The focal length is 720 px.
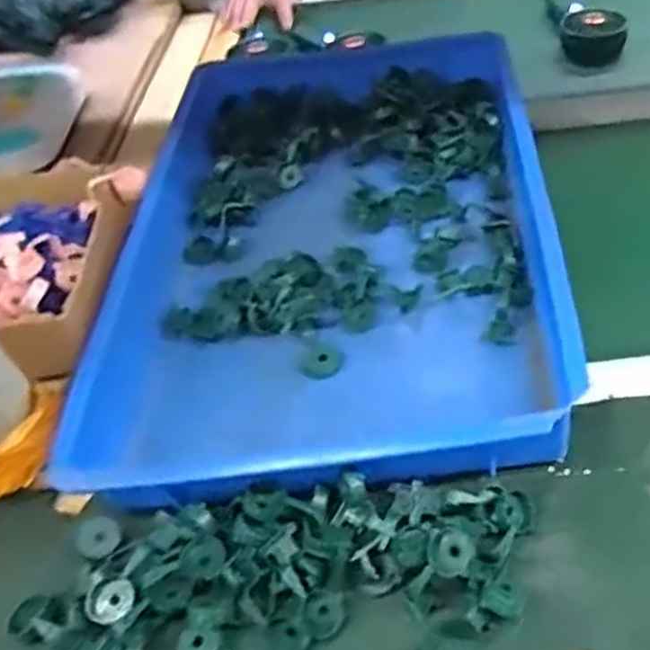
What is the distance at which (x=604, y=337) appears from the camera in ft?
1.98

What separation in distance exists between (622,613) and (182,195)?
0.56 meters

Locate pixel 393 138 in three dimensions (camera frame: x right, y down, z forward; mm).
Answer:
(79, -203, 760)

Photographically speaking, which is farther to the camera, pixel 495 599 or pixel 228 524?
pixel 228 524

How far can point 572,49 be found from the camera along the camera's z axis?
87.8 cm

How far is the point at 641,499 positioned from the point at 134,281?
451 mm

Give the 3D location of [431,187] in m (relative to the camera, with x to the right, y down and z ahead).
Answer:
(0.113, -0.142, 0.718)

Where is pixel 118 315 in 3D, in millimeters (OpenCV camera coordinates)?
(-158, -11, 627)

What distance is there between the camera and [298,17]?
106.0 cm

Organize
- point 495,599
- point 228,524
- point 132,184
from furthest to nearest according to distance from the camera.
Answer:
point 132,184
point 228,524
point 495,599

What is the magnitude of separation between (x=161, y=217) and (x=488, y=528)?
43.0 cm

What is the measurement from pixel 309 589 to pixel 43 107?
2.160 ft

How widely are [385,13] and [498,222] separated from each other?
568 millimetres

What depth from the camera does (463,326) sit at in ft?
2.00

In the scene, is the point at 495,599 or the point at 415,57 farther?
the point at 415,57

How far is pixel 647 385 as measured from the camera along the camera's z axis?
1.735 ft

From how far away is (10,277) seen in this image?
26.07 inches

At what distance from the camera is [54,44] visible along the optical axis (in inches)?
42.25

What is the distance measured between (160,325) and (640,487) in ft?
1.39

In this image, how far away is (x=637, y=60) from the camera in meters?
0.91

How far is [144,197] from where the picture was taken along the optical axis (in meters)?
0.73

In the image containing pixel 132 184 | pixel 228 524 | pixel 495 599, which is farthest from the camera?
pixel 132 184
